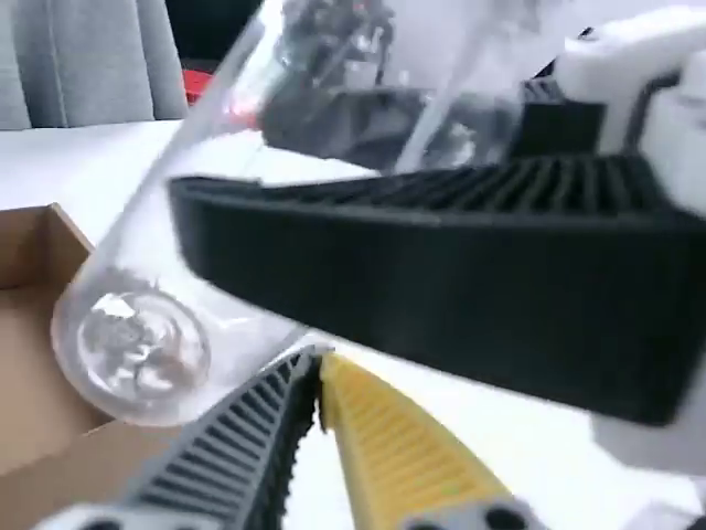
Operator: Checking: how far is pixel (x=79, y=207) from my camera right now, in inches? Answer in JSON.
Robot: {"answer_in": 16.0}
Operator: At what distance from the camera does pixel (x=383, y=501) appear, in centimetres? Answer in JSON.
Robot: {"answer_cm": 8.3}
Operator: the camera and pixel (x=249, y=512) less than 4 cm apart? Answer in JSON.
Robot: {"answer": false}
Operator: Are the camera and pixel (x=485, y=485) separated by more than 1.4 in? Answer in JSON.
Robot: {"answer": true}
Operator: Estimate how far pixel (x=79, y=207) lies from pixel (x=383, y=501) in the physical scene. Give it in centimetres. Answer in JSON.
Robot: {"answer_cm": 40.6}
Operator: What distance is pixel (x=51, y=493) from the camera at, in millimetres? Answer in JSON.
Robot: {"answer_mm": 202}
